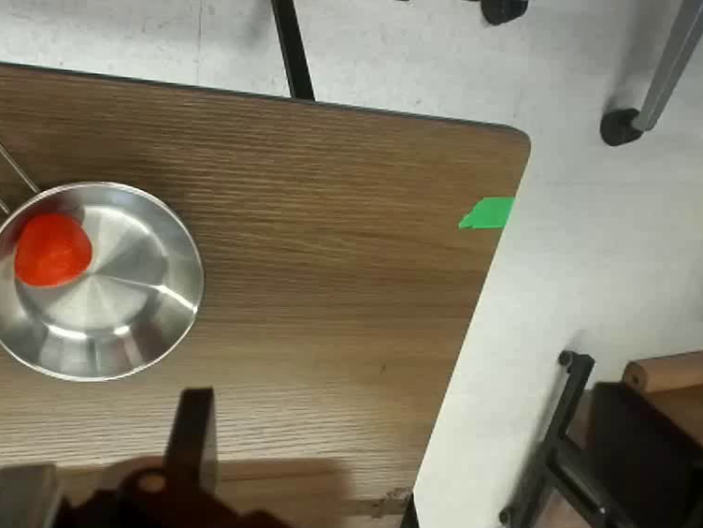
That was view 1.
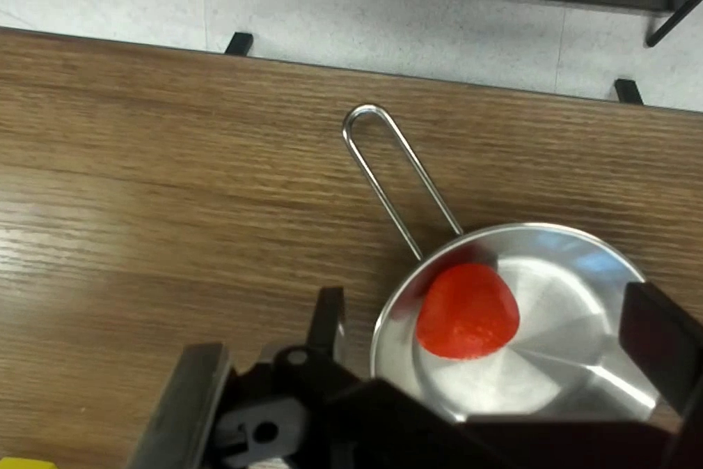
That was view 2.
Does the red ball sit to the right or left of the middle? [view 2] Right
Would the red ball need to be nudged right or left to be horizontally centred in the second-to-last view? Right
